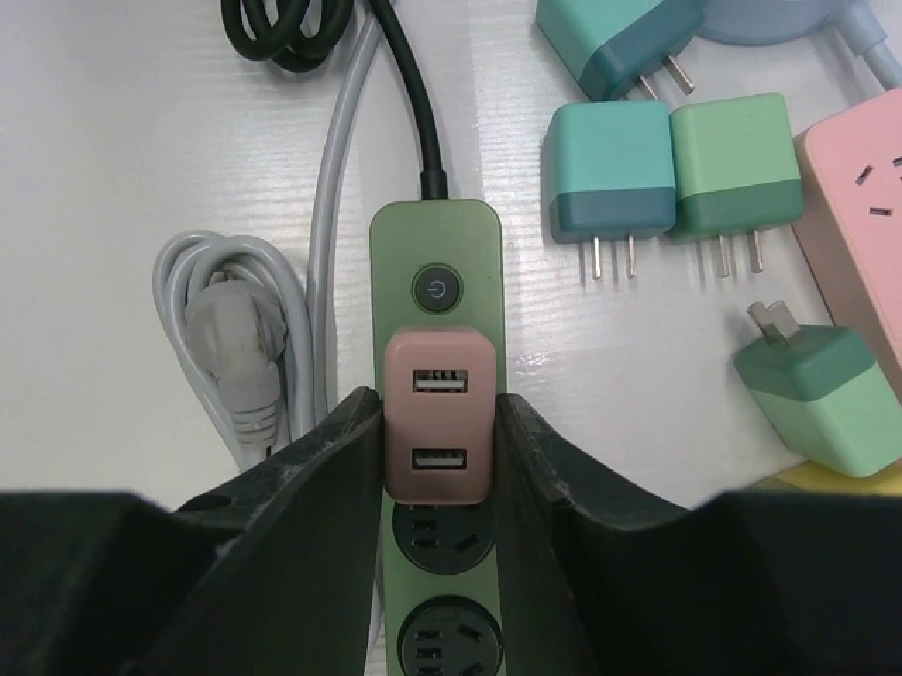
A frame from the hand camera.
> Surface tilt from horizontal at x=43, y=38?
0°
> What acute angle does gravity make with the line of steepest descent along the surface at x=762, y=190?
89°
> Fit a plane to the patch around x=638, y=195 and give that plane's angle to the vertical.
89°
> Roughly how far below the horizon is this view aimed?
88°
